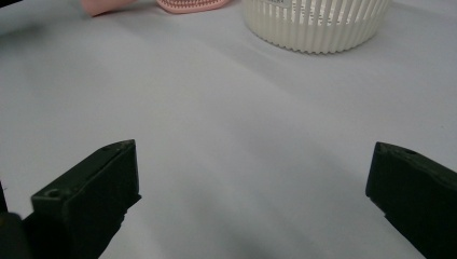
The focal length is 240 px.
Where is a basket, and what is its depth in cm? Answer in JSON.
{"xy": [332, 25], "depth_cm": 20.3}
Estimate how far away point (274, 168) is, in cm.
15.9
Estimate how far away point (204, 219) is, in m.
0.144
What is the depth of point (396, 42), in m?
0.228
